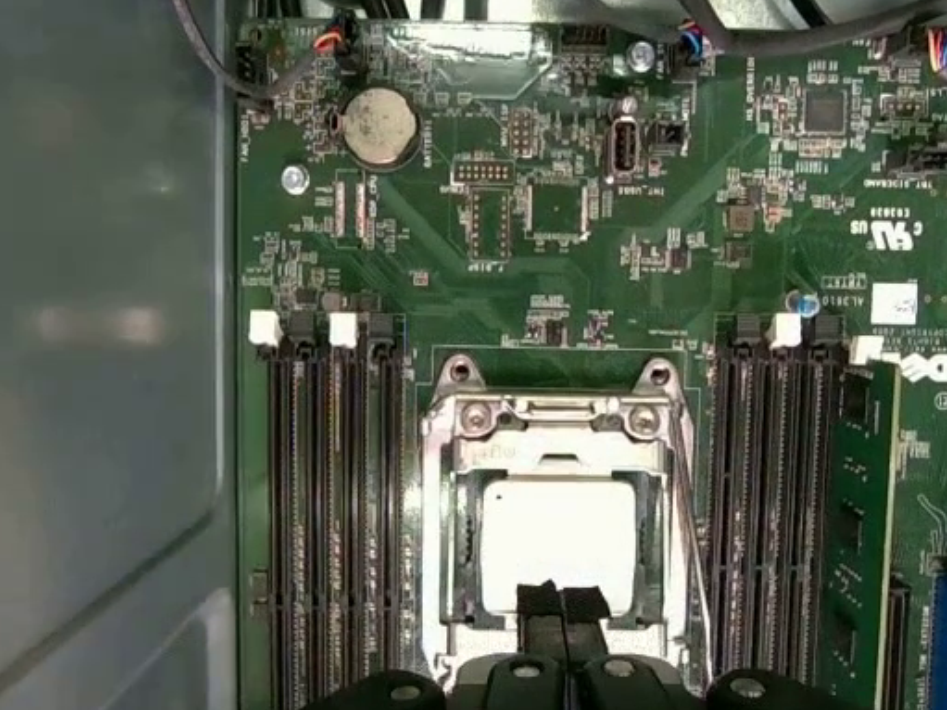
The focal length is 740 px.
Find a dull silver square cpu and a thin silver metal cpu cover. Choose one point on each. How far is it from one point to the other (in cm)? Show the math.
Dull silver square cpu: at (555, 532), depth ~ 20.2 cm
Thin silver metal cpu cover: at (555, 453), depth ~ 20.3 cm
Difference in the image plane ~ 2.2 cm
Depth difference = 20.3 - 20.2 = 0.1 cm
Straight-line distance = sqrt(difference in the image plane**2 + depth difference**2) = sqrt(2.2**2 + 0.1**2) = 2.2 cm
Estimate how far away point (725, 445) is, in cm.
20.8
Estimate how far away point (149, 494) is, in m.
0.162
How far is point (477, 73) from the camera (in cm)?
20.3
